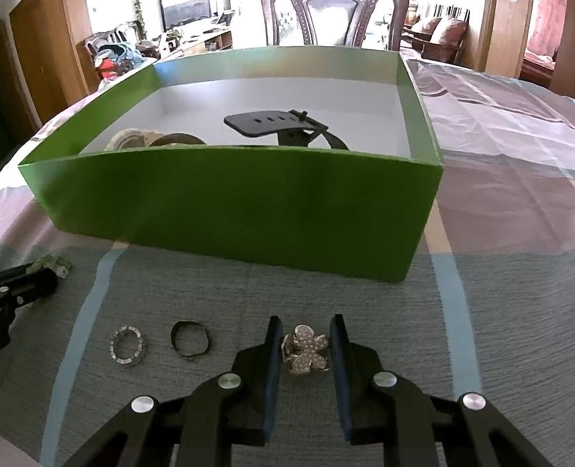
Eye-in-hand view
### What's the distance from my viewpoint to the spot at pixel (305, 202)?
around 5in

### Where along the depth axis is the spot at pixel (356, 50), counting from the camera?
around 9in

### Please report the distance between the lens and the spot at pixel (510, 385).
around 4in

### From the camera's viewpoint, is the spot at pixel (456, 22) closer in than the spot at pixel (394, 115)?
no

